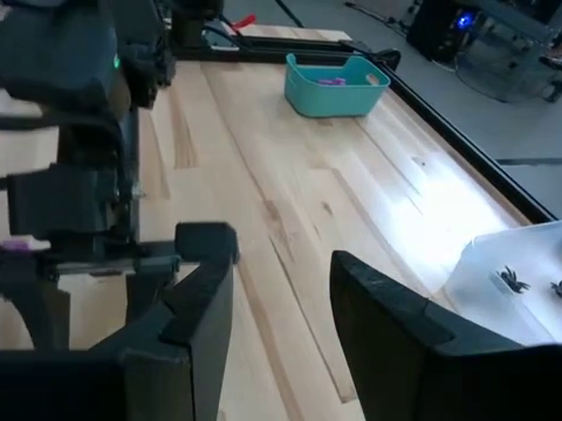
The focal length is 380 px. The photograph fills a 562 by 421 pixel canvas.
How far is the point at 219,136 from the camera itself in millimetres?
500

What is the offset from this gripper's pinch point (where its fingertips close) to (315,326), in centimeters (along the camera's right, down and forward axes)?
(2.7, 8.2, 22.1)

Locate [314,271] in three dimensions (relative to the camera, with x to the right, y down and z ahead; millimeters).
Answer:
(31, 59, 373)

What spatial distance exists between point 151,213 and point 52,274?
148mm

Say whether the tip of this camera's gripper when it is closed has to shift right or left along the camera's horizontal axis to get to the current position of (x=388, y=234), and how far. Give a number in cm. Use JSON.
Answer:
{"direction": "right", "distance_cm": 11.7}

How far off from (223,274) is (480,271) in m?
0.339

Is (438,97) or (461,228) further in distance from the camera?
(438,97)

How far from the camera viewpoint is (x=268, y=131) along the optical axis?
535mm

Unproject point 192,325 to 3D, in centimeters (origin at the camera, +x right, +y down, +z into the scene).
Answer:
(-1.5, 1.9, 6.4)

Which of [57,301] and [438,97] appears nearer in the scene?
[57,301]

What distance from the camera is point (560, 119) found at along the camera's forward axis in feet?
10.548

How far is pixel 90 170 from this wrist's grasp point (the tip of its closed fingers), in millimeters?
129

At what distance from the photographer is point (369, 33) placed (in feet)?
12.494

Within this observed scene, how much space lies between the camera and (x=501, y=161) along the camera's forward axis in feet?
8.227

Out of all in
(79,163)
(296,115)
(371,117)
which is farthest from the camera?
(371,117)

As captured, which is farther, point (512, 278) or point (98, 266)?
point (512, 278)

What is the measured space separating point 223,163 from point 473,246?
0.280m

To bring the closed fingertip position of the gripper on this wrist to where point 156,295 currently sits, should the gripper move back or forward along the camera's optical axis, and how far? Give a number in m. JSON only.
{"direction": "forward", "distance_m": 0.126}

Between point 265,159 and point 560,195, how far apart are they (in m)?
2.524

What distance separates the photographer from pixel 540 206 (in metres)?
0.514

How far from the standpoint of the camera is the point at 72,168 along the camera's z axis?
0.185 meters

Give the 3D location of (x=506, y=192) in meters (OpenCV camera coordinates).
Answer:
(0.307, -0.025, 0.544)

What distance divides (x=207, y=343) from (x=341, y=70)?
65.0 centimetres

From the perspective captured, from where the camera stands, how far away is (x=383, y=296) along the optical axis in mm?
80

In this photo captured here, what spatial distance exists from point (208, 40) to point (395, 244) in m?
0.473

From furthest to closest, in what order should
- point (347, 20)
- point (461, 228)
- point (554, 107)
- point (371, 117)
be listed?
point (347, 20) > point (554, 107) > point (371, 117) > point (461, 228)

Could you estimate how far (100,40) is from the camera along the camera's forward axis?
0.196 metres
